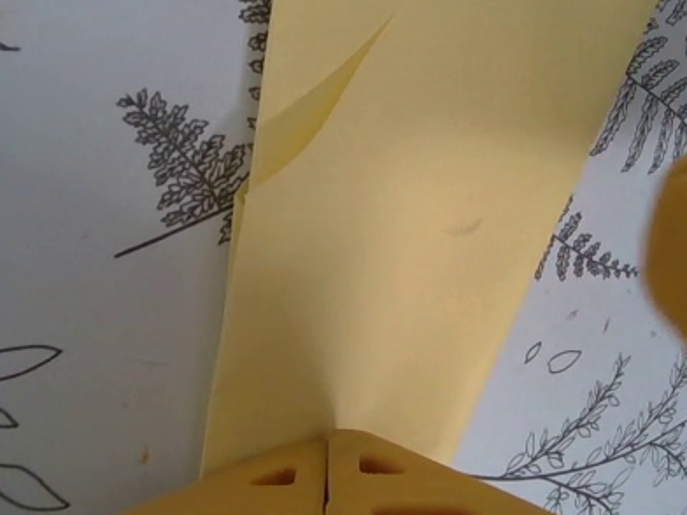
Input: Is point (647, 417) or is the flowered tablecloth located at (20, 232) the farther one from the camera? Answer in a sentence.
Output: My answer is point (647, 417).
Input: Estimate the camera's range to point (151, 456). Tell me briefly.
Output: Somewhere near 8.0 cm.
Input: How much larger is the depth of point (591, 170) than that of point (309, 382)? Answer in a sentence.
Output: Depth difference is 2.5 cm.
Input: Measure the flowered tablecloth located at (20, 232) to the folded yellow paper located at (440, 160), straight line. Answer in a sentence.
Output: I get 5.3 cm.
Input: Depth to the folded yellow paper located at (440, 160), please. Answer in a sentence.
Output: I'd estimate 9.2 cm.
